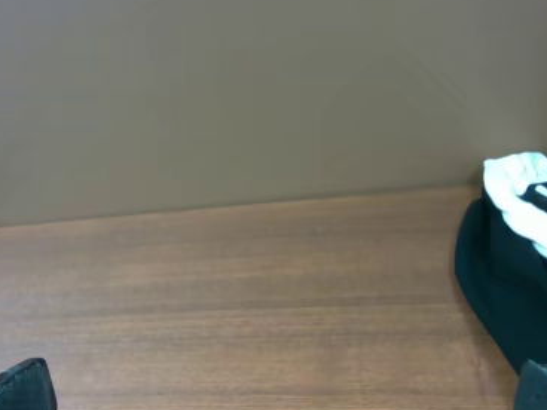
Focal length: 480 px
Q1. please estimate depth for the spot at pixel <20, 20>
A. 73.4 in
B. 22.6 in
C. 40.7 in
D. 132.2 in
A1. B

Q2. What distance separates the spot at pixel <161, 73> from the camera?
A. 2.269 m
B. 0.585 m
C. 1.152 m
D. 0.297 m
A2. B

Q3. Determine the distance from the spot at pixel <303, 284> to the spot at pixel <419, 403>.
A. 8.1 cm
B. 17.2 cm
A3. B

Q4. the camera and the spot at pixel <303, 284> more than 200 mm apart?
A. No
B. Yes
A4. B

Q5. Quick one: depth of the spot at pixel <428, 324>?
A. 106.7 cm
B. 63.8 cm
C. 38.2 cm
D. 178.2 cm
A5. C

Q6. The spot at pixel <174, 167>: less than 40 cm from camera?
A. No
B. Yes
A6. A

